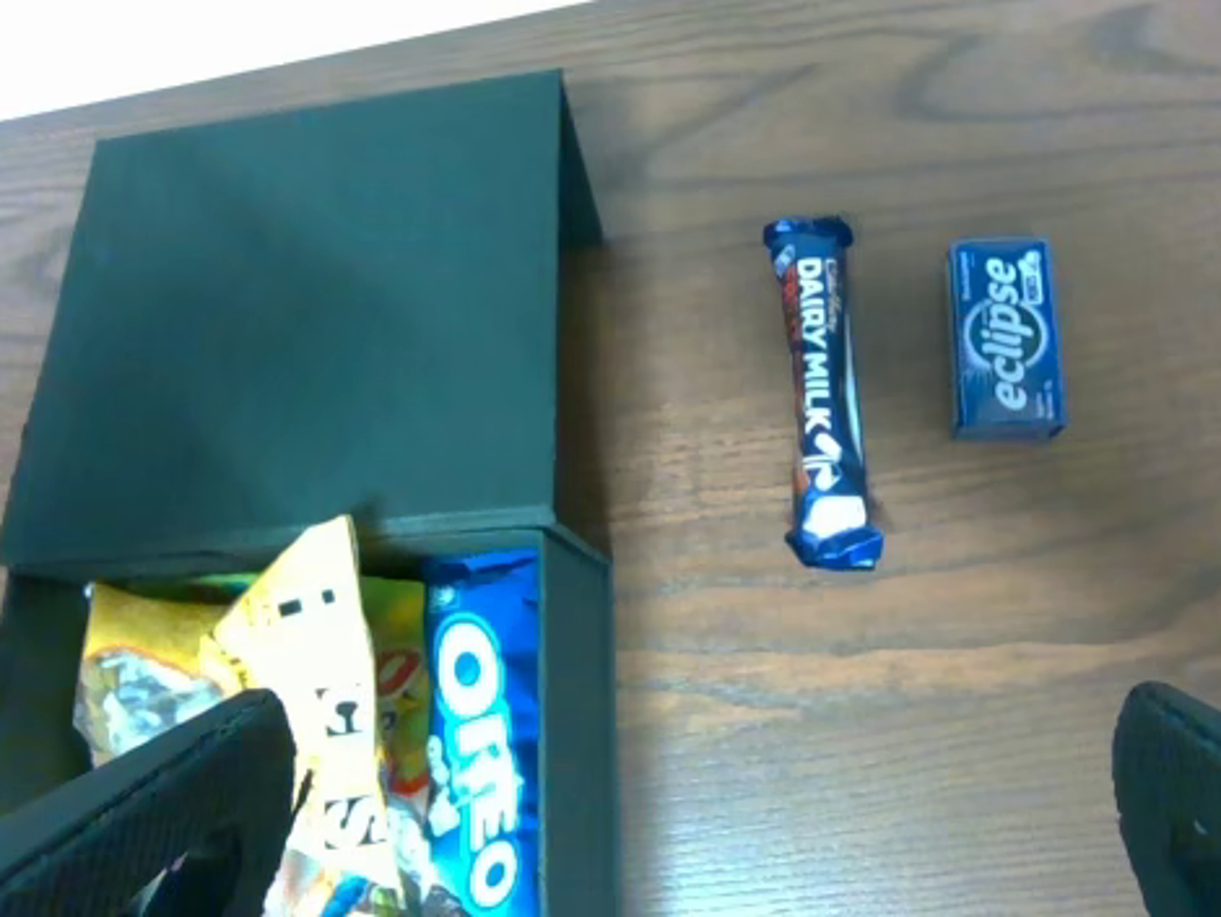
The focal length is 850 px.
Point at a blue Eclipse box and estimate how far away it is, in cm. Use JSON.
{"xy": [1006, 344], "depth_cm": 31.9}
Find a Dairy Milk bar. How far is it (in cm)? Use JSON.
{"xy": [822, 393], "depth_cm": 31.7}
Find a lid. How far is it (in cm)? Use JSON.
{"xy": [313, 320], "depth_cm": 29.9}
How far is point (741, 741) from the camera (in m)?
0.315
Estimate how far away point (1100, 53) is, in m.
0.375
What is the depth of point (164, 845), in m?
0.076
